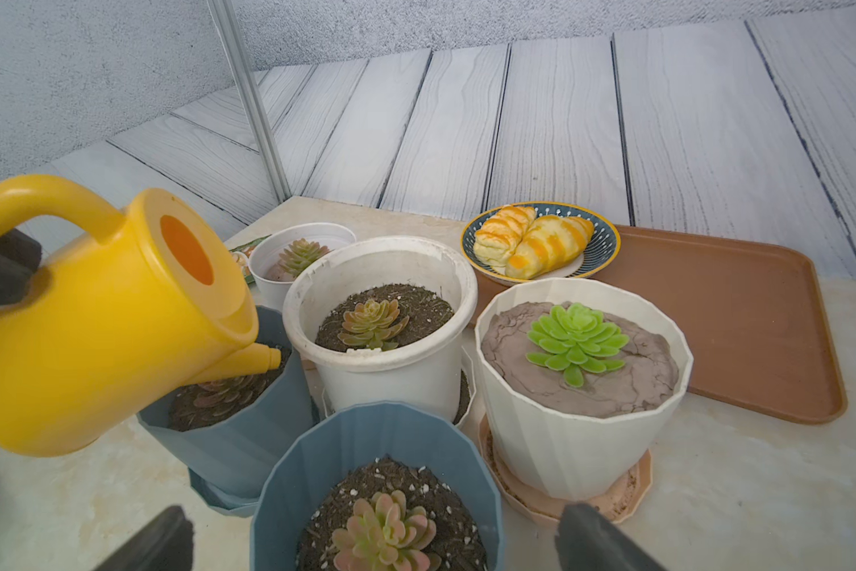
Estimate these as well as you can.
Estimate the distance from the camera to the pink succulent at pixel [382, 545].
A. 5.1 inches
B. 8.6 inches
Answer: B.
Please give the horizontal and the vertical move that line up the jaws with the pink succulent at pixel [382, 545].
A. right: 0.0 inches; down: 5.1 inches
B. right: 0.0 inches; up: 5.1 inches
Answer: A.
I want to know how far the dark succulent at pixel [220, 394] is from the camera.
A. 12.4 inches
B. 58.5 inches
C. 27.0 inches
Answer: A.
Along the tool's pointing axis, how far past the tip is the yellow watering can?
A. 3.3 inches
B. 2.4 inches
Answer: A.
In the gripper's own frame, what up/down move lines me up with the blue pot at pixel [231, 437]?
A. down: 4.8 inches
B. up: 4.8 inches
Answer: A.
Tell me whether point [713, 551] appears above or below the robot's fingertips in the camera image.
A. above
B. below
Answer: B.
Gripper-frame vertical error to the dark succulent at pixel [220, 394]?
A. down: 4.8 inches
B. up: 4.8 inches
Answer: A.
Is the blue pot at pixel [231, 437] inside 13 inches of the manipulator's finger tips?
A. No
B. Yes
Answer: B.
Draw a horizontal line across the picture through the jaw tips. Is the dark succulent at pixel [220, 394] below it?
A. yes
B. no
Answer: B.
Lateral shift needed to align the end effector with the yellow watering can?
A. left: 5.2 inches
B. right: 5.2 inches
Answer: A.
